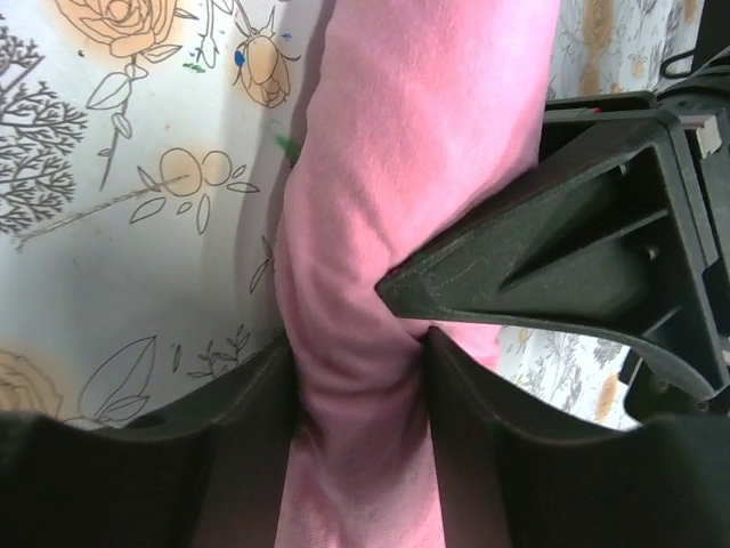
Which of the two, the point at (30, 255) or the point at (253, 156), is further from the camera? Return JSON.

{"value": "point at (253, 156)"}

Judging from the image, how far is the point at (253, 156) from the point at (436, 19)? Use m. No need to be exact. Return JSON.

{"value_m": 0.06}

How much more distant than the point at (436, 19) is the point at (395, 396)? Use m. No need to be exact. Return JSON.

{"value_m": 0.02}

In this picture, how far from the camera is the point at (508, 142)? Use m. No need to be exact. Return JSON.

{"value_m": 0.12}

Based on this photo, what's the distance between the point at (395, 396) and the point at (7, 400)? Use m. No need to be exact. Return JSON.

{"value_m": 0.10}

